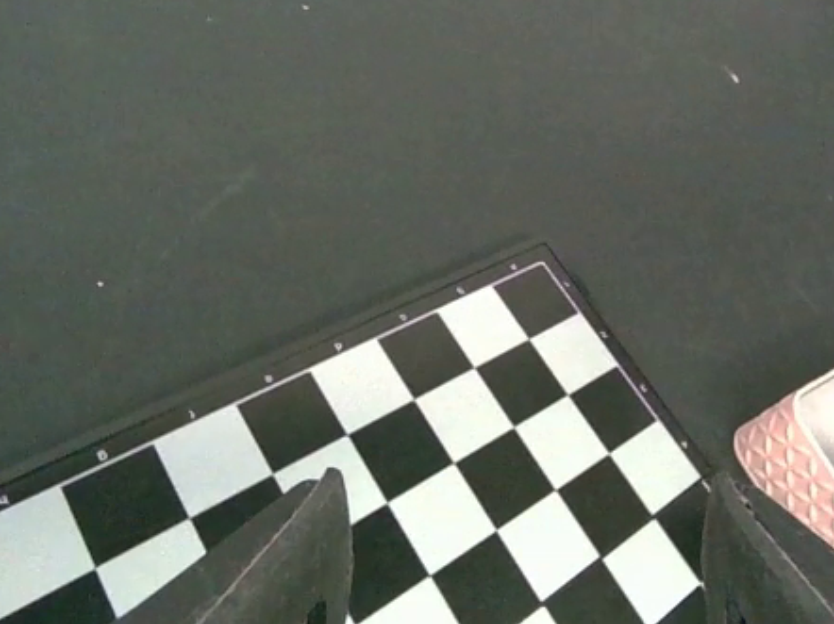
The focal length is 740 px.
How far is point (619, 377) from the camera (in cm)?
34.9
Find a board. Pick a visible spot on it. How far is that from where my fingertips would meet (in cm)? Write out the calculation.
Where the fingertips would meet: pixel (530, 521), depth ≈ 9.6 cm
Board: pixel (529, 489), depth ≈ 30.5 cm
Ahead = object depth - fingertip depth = 30.5 - 9.6 = 20.9 cm
Right of the fingertips ≈ 0.1 cm
Down from the fingertips ≈ 5.9 cm
Straight-line distance = √(ahead² + right² + down²) = √(20.9² + 0.1² + 5.9²) = 21.7 cm
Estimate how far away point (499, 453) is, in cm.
31.0
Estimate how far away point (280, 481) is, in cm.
27.7
